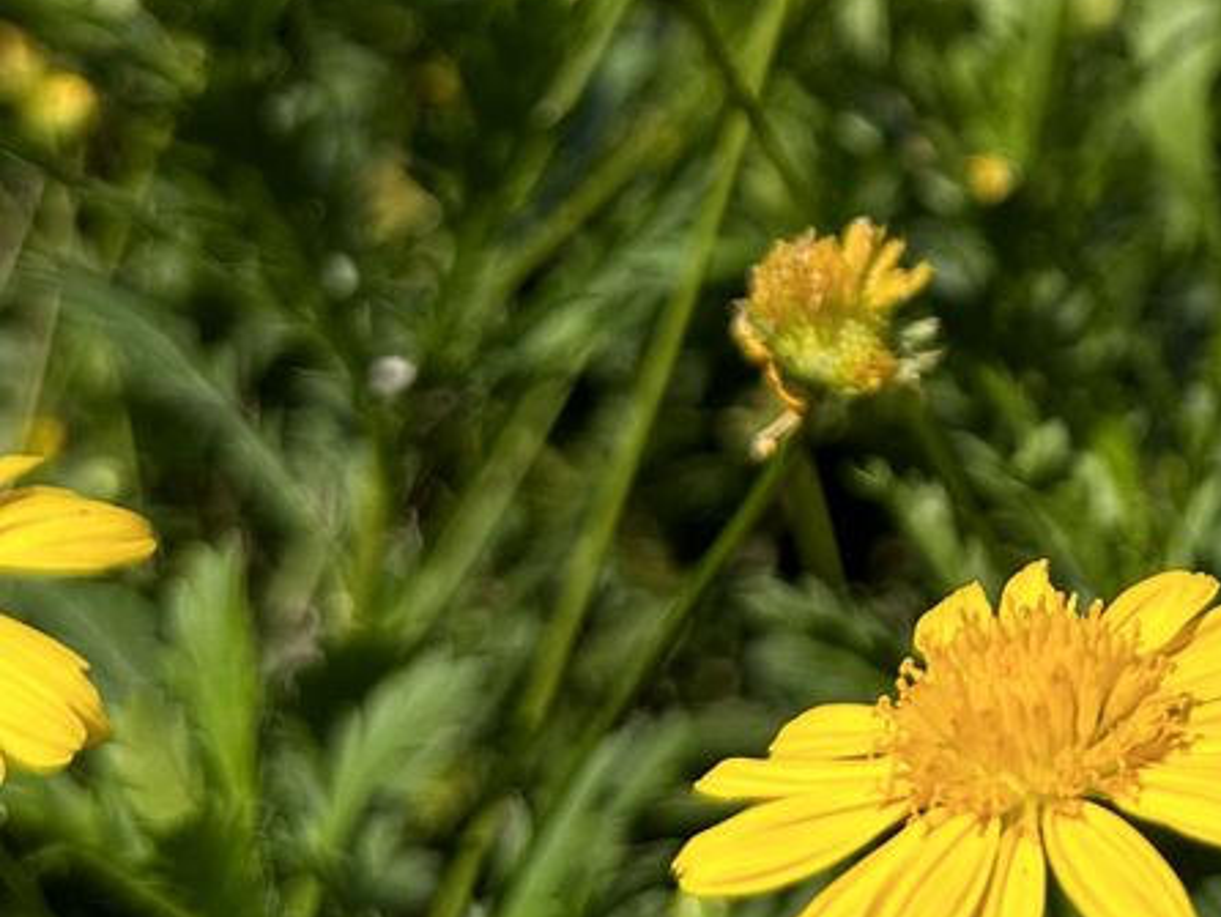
What distance is the flower center at (1030, 715) from the camera at? Measure in centimeters. Digits only.
29.8

Length of the flower center at (1030, 715)? Measure in centimeters. Digits only.
1.9

